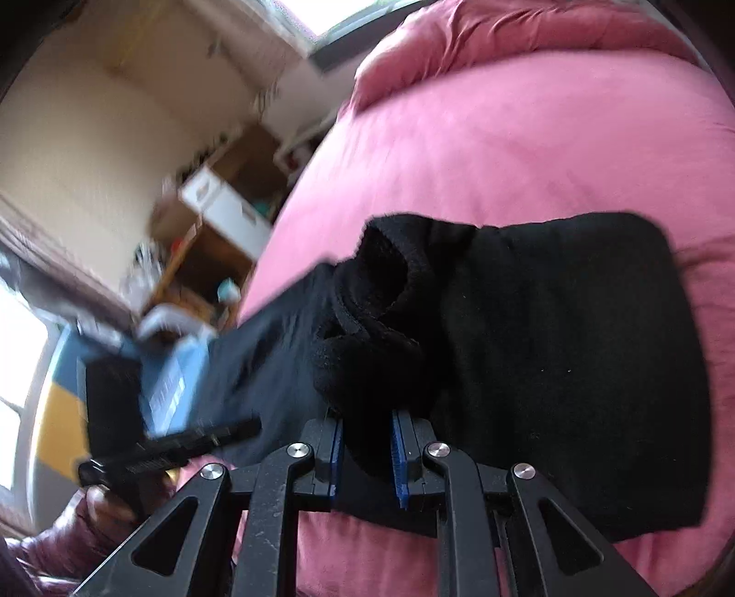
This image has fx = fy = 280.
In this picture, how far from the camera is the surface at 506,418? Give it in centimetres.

14.5cm or so.

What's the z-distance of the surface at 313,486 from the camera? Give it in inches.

2.6in.

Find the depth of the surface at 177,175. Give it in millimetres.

Around 1580mm.

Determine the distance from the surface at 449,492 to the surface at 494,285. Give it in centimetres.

The distance is about 14.9cm.

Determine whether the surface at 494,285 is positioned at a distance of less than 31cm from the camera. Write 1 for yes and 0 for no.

1

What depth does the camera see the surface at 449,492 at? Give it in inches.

Its depth is about 2.3in.

